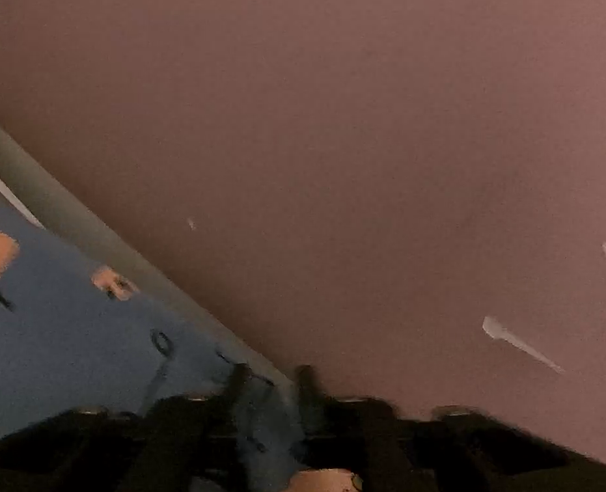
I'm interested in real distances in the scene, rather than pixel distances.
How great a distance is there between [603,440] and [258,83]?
0.197 metres

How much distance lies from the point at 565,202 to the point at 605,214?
0.048 ft

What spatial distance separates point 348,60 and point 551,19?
0.237 feet

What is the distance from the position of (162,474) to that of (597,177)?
0.149 metres

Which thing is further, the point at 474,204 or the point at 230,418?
the point at 474,204

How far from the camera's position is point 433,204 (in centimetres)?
16.4

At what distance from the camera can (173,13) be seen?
0.184 m

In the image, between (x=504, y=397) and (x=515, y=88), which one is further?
(x=504, y=397)

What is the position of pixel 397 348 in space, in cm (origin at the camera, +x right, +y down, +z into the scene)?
(3.7, 4.0, 18.5)

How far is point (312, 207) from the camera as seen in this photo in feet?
0.604

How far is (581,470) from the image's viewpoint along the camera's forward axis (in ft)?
0.202

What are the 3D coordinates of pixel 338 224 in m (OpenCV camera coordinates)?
(0.013, -0.008, 0.182)

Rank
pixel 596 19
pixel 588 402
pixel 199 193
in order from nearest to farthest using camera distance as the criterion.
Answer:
1. pixel 596 19
2. pixel 588 402
3. pixel 199 193

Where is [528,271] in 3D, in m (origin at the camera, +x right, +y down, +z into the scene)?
(0.078, 0.008, 0.156)

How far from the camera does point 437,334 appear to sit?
177 mm

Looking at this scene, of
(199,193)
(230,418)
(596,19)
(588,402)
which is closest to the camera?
(230,418)

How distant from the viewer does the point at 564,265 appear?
150 millimetres

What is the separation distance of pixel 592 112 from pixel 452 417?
11.0 cm

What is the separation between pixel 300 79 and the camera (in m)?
0.171

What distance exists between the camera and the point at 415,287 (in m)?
0.176

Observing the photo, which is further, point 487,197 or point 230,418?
point 487,197

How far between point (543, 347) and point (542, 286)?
0.024 meters

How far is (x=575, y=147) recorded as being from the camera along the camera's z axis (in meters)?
0.138
